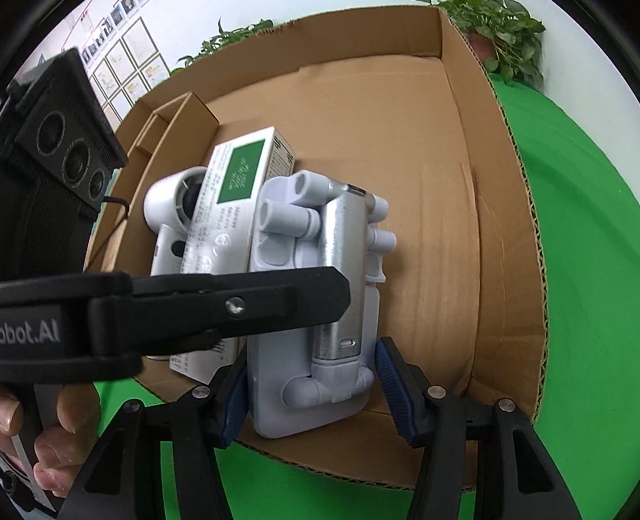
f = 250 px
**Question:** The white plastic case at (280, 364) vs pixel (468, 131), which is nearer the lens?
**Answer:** The white plastic case at (280, 364).

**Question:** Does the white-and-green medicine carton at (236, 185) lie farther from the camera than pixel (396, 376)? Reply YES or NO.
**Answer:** YES.

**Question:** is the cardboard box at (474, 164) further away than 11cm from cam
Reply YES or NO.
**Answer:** YES.

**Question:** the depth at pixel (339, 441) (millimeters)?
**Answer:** 95mm.

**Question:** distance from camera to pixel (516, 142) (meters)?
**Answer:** 0.079m.

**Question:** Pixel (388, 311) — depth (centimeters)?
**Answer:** 14.3cm.

